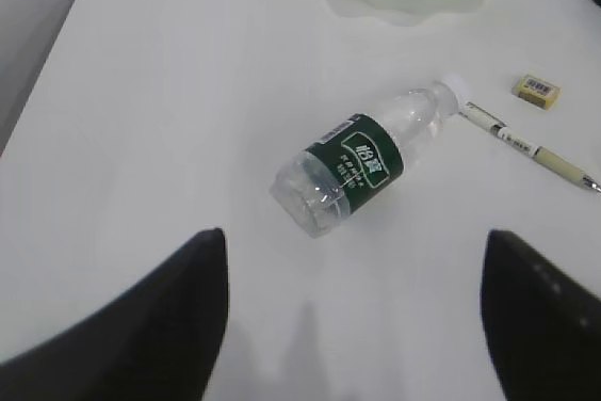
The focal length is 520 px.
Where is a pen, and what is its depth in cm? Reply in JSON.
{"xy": [482, 118], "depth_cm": 45.1}
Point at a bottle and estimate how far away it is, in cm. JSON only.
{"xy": [356, 161], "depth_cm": 36.7}
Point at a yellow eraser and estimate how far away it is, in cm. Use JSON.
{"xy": [531, 87], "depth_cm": 46.4}
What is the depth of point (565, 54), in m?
0.506
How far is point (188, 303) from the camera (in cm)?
9.5
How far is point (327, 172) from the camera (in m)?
0.360
